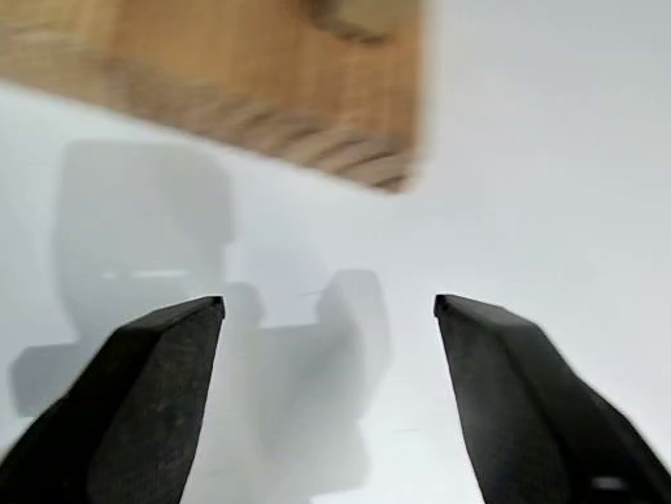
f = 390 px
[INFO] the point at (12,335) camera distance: 0.11 m
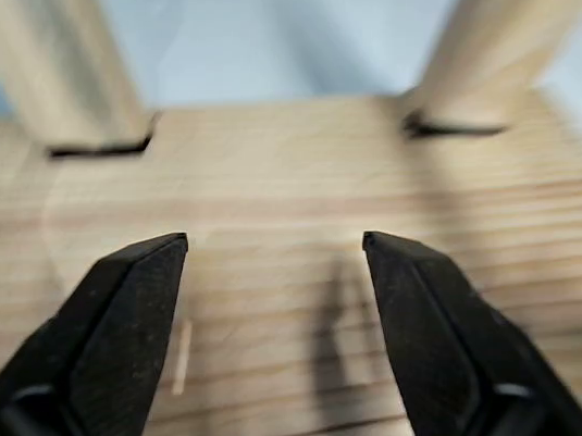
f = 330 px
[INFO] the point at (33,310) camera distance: 0.11 m
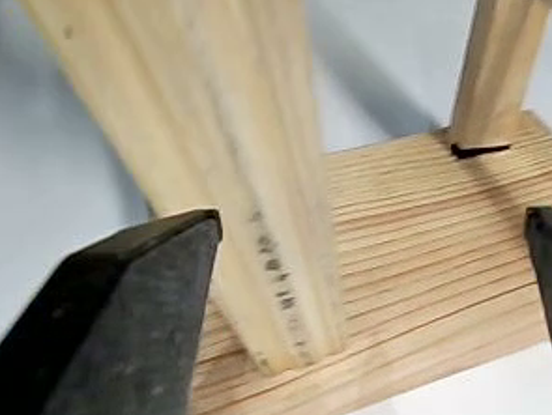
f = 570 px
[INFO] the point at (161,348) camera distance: 0.09 m
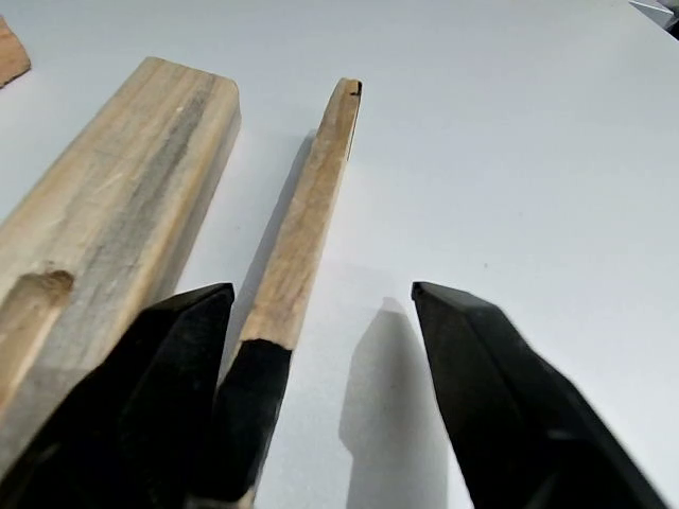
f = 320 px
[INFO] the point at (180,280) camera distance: 0.11 m
